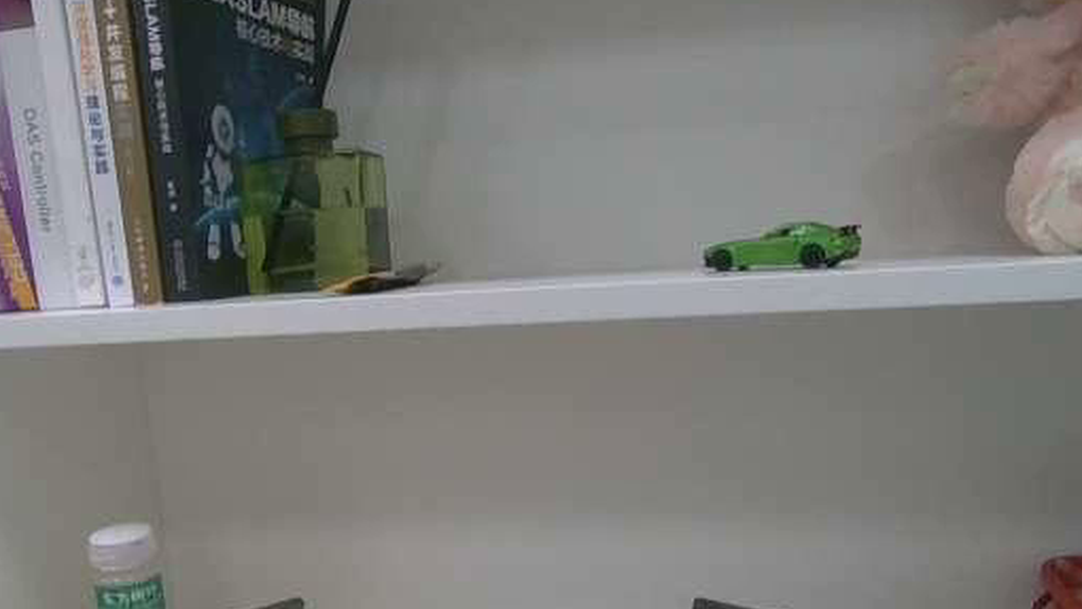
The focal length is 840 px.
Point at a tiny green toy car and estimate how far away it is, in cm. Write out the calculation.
Position in the image: (805, 242)
Edge pixels: (707, 249), (859, 244)
Apparent size = √((859 − 707)² + (249 − 244)²) = 152 px
Actual size ≈ 7.8 cm
Distance from the camera = focal length × actual size ÷ apparent size = 840 × 7.8 ÷ 152 = 43.1 cm
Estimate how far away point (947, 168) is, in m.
0.585
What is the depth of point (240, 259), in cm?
55.4
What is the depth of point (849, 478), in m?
0.643
